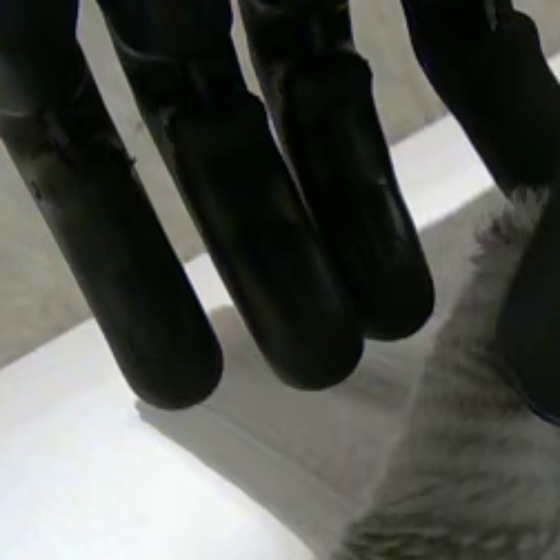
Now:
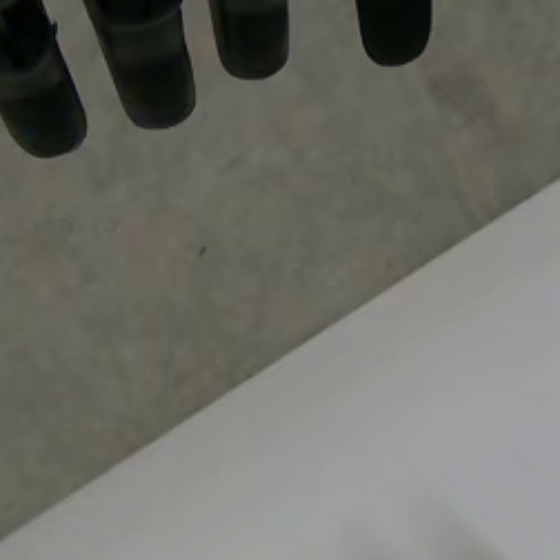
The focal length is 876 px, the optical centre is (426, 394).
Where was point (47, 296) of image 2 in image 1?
out of view
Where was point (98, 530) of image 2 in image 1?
[20, 405]
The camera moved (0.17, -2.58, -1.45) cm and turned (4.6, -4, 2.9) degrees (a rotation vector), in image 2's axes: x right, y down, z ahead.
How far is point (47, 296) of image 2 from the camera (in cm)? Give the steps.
In image 1: out of view, so can't triangulate
Estimated depth ≈ 62.5 cm
